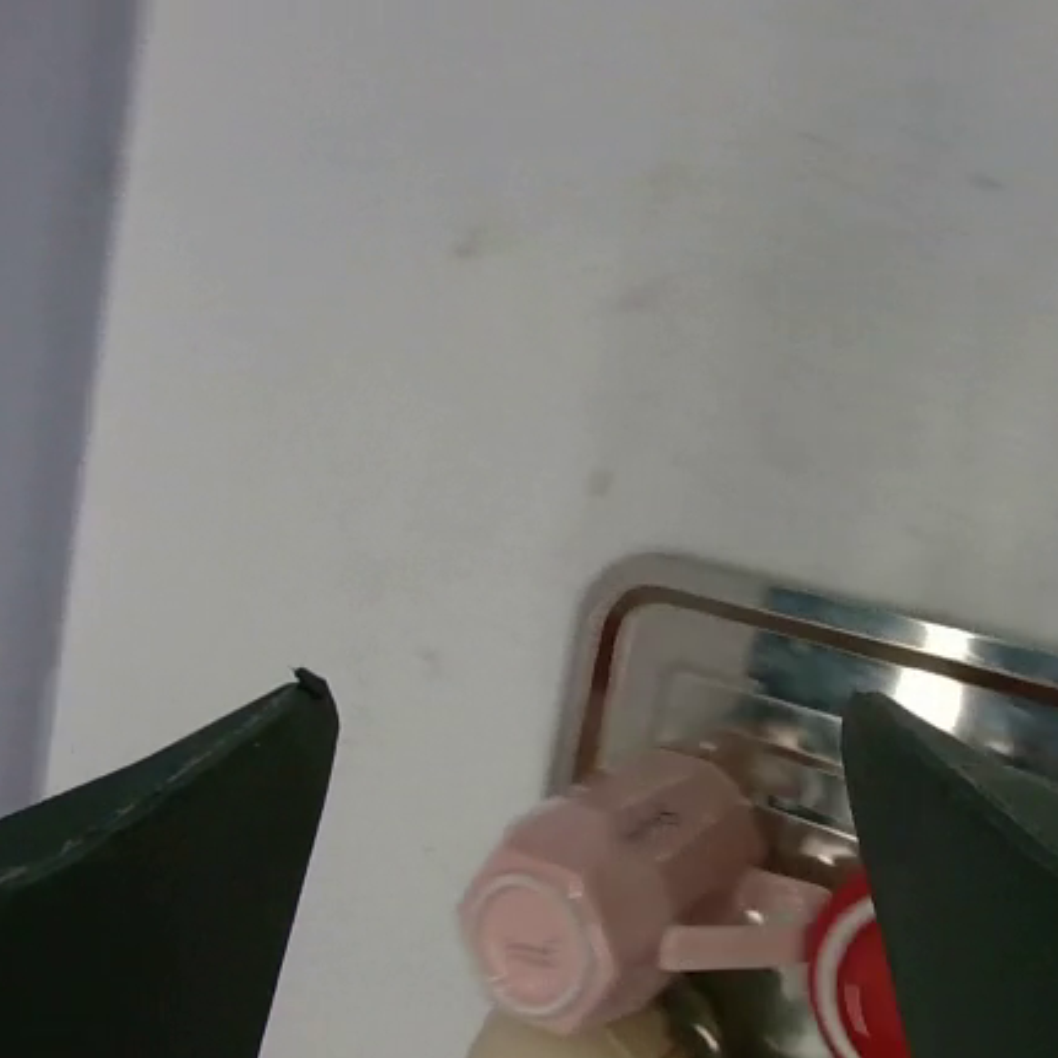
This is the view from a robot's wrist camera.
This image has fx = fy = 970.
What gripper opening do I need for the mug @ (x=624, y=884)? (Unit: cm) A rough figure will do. 8 centimeters
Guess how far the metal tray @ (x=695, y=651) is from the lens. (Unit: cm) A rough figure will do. 40 centimeters
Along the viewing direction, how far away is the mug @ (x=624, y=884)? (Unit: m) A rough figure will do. 0.31 meters
